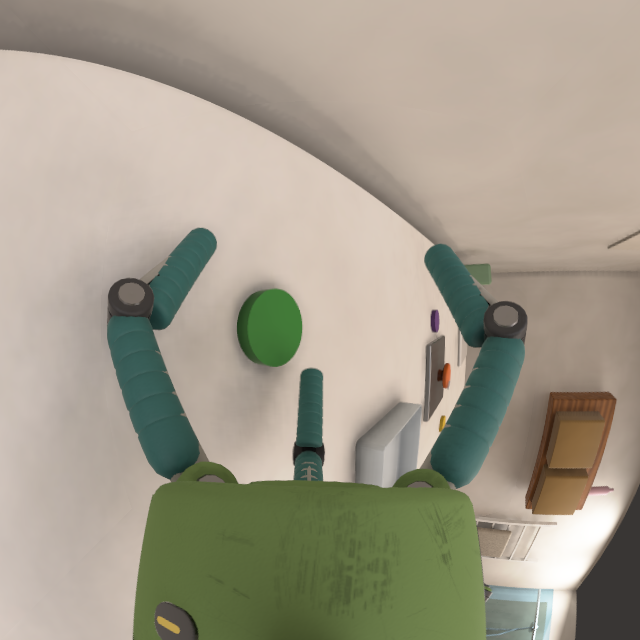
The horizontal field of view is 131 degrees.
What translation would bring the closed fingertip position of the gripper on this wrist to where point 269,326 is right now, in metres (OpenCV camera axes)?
(-0.029, 0.014, 0.034)

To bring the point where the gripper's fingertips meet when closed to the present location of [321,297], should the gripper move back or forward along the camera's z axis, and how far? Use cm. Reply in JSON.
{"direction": "forward", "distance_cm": 9.5}

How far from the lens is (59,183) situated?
7.0 centimetres

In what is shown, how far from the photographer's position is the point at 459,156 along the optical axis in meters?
0.286

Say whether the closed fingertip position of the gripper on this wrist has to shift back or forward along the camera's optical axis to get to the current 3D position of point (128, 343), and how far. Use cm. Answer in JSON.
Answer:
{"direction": "back", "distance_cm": 7.2}

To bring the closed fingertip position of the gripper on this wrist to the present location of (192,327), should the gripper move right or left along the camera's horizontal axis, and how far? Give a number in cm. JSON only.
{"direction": "left", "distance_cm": 6.4}

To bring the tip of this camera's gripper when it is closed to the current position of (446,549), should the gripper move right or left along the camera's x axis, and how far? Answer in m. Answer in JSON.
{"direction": "right", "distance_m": 0.021}

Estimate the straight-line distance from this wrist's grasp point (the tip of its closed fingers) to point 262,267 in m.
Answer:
0.060

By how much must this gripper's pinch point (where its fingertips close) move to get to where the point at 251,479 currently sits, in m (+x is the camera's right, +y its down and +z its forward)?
(-0.044, 0.115, 0.029)

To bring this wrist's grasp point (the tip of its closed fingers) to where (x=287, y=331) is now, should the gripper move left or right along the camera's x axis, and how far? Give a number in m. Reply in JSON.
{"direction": "left", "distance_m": 0.020}

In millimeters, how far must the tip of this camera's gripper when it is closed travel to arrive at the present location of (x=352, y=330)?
142

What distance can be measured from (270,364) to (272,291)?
44 mm

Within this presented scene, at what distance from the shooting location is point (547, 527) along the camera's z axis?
1334 millimetres

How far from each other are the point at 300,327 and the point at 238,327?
47 millimetres

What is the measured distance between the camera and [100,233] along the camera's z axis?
90mm

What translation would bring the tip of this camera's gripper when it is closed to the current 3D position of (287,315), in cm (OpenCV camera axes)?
(-2.0, 0.7, 4.7)

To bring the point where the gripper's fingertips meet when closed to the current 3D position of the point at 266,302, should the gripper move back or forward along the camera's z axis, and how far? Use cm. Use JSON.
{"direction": "forward", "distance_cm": 3.2}

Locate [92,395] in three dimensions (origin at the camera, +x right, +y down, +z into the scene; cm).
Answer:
(-9.6, 3.2, 8.8)

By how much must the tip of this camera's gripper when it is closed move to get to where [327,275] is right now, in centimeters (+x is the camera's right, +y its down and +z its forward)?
(0.7, -2.7, 10.3)

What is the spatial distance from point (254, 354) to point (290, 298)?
0.045m
